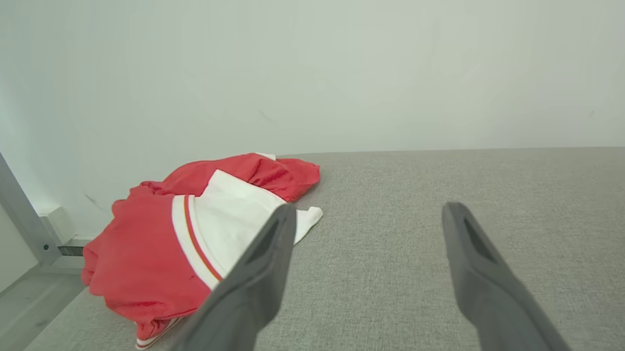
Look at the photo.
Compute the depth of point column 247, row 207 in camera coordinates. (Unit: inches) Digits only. 14.4
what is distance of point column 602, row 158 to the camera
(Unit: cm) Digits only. 37.7
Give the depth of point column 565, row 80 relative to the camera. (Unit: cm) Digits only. 54.5
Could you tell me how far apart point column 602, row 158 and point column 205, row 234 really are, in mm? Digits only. 437
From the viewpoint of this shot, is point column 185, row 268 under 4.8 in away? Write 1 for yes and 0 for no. 0
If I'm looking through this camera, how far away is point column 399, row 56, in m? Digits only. 0.601
